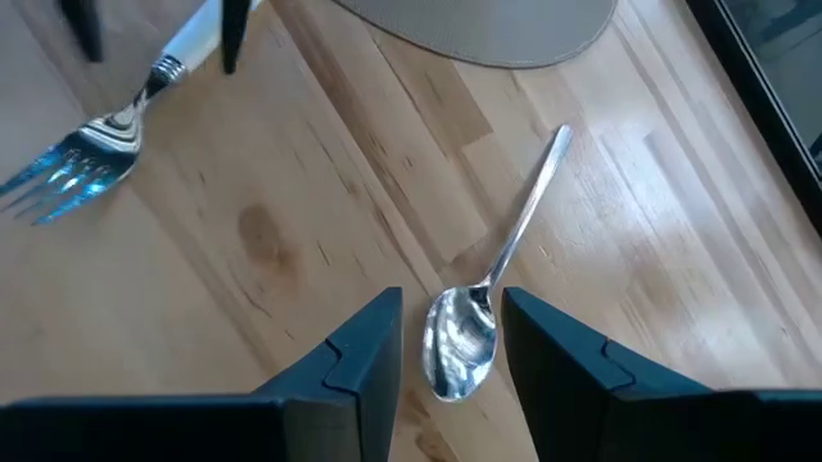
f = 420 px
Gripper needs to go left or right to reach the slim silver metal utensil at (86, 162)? left
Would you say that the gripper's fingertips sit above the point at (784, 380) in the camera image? yes
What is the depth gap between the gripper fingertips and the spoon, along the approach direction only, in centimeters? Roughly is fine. 8 centimeters
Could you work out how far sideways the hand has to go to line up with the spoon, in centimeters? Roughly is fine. right 1 centimeter
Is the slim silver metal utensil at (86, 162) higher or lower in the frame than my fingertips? higher
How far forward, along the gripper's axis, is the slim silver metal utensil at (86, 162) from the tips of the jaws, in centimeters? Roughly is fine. 6 centimeters
